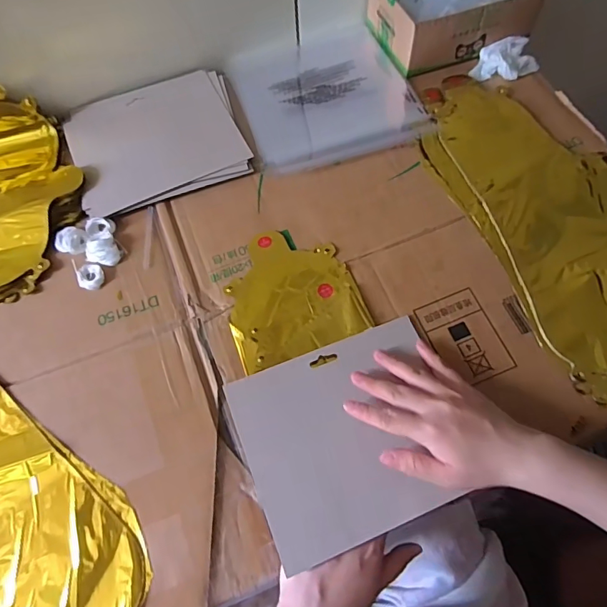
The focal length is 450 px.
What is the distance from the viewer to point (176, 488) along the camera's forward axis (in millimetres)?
397

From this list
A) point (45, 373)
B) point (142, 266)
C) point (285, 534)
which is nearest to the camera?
point (285, 534)

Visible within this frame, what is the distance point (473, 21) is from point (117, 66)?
17.98 inches

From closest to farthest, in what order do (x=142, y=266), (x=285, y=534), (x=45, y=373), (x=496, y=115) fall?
(x=285, y=534)
(x=45, y=373)
(x=142, y=266)
(x=496, y=115)

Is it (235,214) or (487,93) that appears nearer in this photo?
(235,214)

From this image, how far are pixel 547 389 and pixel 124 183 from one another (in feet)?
1.656

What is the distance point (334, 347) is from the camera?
17.15 inches

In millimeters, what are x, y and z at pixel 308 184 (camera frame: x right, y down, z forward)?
(6, -138, 522)

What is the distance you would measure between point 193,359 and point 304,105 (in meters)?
0.354

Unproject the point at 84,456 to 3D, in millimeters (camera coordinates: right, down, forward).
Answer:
(-201, 140, 412)

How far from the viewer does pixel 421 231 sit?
1.608 ft

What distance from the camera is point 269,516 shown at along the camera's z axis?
363 mm

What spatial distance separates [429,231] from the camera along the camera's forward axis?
1.605 feet

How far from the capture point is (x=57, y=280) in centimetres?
48.7

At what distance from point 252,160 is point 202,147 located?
0.065 metres

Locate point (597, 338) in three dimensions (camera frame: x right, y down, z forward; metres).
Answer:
(0.284, 0.033, 0.433)

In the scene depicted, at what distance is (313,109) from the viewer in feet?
1.891

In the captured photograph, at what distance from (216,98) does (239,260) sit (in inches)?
9.27

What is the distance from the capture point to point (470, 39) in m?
0.563

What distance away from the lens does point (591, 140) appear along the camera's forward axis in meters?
0.535

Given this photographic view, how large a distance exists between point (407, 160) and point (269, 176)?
0.164 m

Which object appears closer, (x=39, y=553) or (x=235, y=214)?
(x=39, y=553)

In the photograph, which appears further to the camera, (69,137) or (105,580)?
(69,137)
